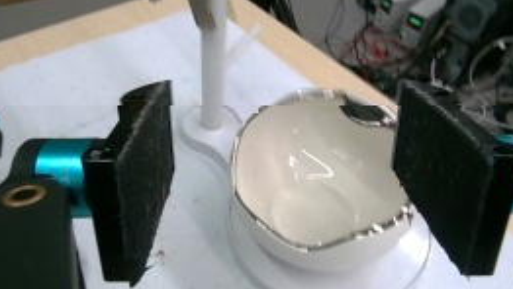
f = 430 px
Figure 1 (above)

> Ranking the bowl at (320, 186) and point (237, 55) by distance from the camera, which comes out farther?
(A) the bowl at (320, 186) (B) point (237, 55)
B
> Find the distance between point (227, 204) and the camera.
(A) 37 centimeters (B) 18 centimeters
A
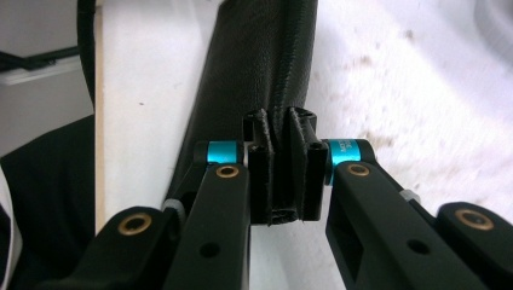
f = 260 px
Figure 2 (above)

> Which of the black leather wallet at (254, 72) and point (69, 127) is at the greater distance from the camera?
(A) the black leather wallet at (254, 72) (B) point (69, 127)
B
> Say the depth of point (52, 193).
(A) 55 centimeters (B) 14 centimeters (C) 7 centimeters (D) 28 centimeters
D
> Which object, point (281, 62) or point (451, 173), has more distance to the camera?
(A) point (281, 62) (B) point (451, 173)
B
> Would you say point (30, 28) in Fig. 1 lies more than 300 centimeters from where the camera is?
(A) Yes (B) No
B
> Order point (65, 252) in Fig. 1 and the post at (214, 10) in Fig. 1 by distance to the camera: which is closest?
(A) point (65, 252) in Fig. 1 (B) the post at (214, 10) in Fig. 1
A
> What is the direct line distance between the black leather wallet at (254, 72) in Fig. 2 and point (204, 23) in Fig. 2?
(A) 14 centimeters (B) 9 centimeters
A
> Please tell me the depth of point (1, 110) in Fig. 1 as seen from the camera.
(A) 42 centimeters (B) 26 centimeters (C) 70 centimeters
A
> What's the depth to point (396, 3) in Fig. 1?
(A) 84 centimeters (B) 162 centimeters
B
